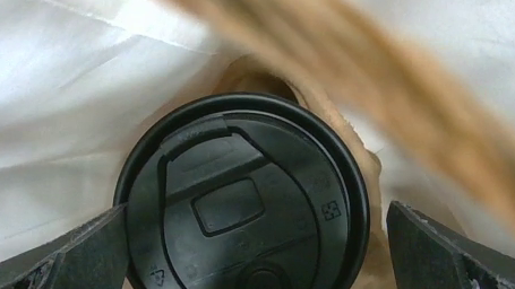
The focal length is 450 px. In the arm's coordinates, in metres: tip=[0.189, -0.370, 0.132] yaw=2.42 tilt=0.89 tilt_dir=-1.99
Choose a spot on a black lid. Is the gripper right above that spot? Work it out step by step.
Black lid: at (243, 191)
Where the gripper would land: (259, 215)
Gap right in the picture ≈ 0.000 m
Gap up in the picture ≈ 0.009 m
Picture right, in the arm's axes = (cos(yaw), sin(yaw)) = (cos(2.42), sin(2.42)) = (-0.751, 0.661)
Picture up, in the arm's axes = (-sin(yaw), cos(yaw)) = (-0.661, -0.751)
Move = gap right · picture right + gap up · picture up = 0.000 · (-0.751, 0.661) + 0.009 · (-0.661, -0.751) = (-0.006, -0.007) m
Goal = tip + move = (0.189, -0.370) + (-0.006, -0.007) = (0.183, -0.377) m
Length of the move = √((-0.006)² + (-0.007)²) = 0.009 m
Lined up (within 0.02 m)? 0.009 < 0.02, so yes
